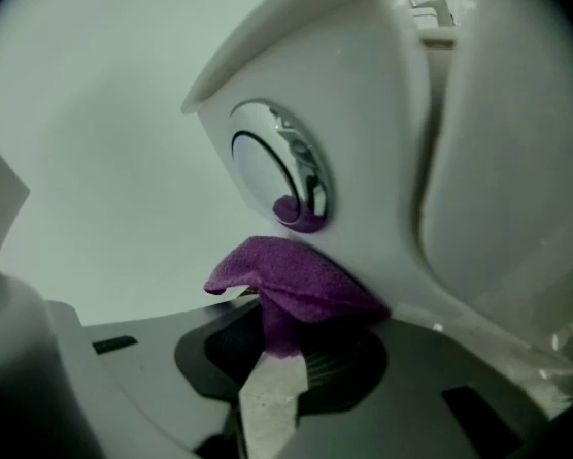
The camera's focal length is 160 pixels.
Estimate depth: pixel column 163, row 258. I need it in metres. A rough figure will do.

0.30 m

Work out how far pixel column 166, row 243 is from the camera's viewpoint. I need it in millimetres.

300 mm

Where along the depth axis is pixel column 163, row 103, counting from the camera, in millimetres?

199 mm

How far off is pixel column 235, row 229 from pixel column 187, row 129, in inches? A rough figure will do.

10 in

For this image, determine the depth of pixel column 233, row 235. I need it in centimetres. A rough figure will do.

40 cm

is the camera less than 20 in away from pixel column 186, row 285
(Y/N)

Y

